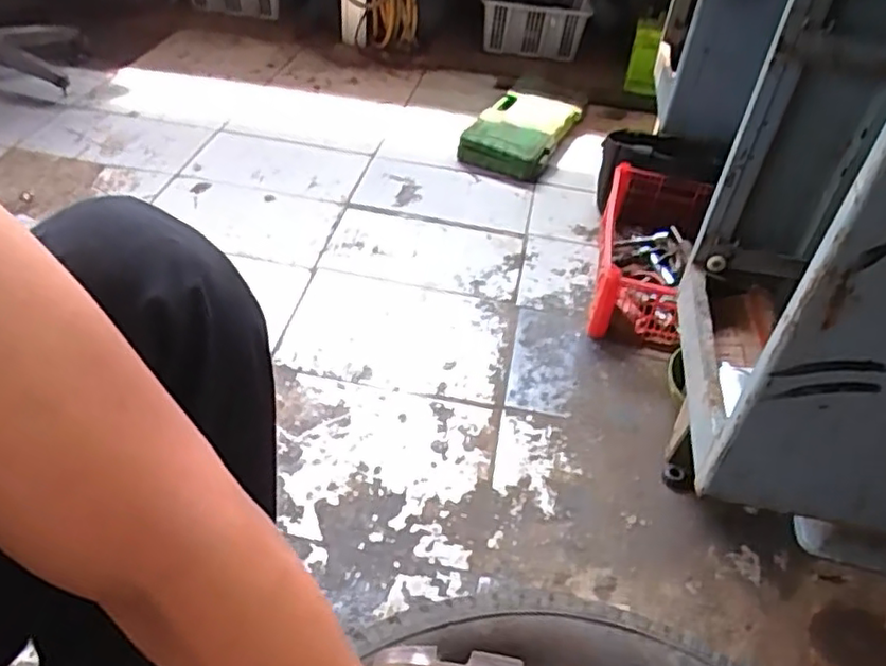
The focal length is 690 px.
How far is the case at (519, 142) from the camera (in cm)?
176.0
